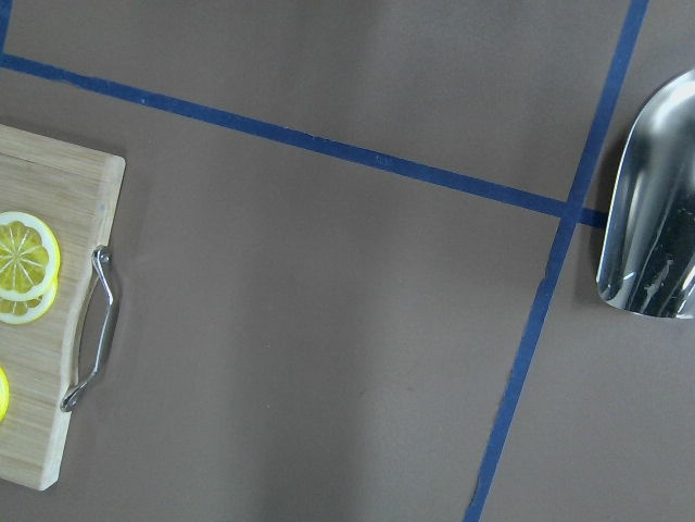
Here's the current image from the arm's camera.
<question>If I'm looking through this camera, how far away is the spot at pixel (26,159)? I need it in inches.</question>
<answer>13.0</answer>
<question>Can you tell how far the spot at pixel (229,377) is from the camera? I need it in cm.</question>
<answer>34.3</answer>
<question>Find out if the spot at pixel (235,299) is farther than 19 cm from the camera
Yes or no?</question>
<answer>yes</answer>
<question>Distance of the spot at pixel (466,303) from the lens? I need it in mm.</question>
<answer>321</answer>
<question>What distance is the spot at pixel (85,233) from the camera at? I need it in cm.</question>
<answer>32.9</answer>
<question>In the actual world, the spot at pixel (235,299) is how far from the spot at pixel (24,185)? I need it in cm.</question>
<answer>15.7</answer>
